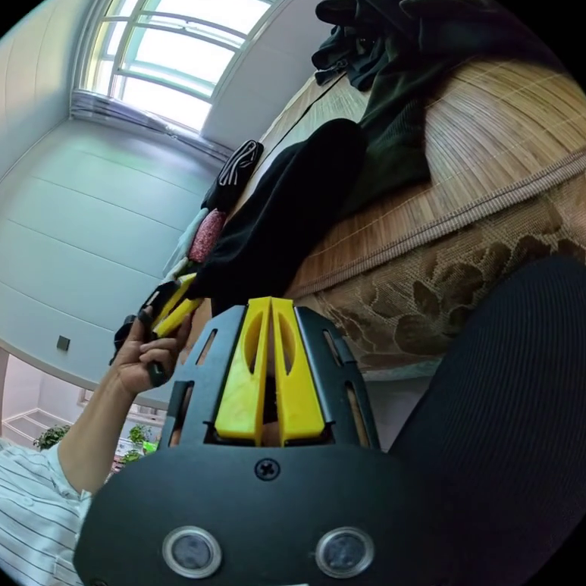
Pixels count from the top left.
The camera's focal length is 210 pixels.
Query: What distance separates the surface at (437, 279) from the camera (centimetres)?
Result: 19.1 centimetres.
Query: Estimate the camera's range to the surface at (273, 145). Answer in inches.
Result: 39.7 inches.
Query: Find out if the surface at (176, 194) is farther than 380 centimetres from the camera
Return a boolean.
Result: False
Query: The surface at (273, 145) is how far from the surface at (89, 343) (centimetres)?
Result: 229.9 centimetres.
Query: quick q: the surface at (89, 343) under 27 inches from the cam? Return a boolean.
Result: False
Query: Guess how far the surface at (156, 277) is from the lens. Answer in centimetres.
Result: 206.0 centimetres.
